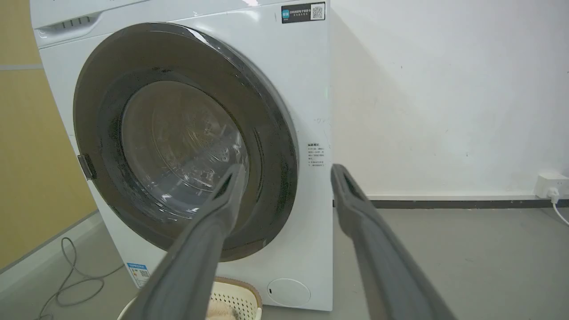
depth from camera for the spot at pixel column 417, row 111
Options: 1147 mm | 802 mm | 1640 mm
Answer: 802 mm
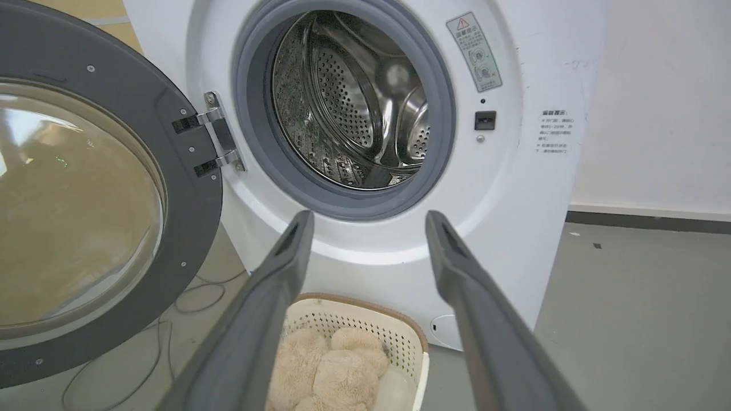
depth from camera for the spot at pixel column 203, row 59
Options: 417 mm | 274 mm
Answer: 417 mm
